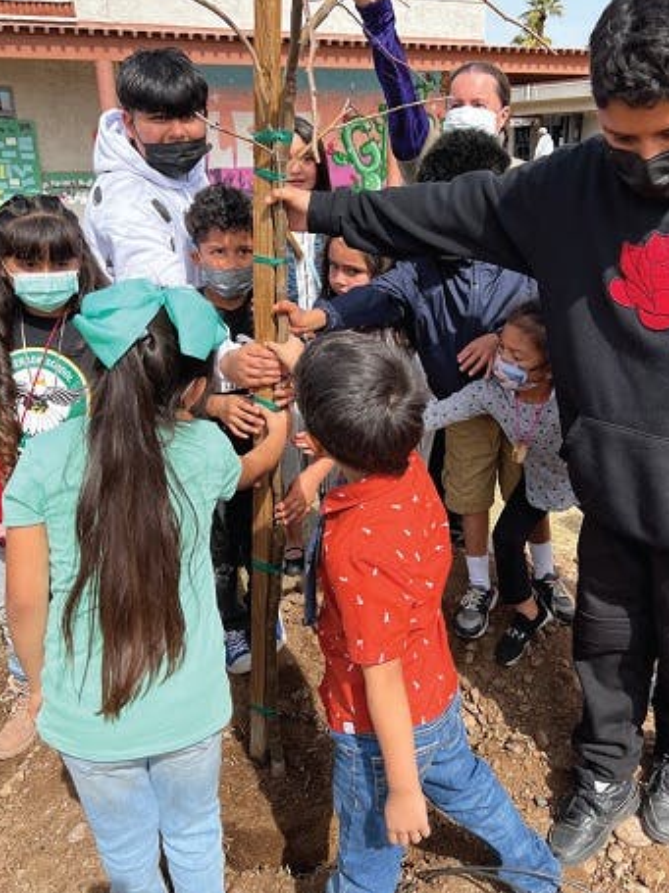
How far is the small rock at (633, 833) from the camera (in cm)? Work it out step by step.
Edges: (628, 816), (645, 847)
Physical size ≈ 10.1 cm
Apparent size = √((645 - 628)² + (847 - 816)²) = 35 px
Focal length ≈ 760 px
Distance from the camera = focal length × physical size / apparent size = 760 × 10.1 / 35 = 219.3 cm
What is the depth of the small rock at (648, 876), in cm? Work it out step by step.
Edges: (636, 856), (661, 887)
Physical size ≈ 10.7 cm
Apparent size = √((661 - 636)² + (887 - 856)²) = 40 px
Distance from the camera = focal length × physical size / apparent size = 760 × 10.7 / 40 = 203.3 cm
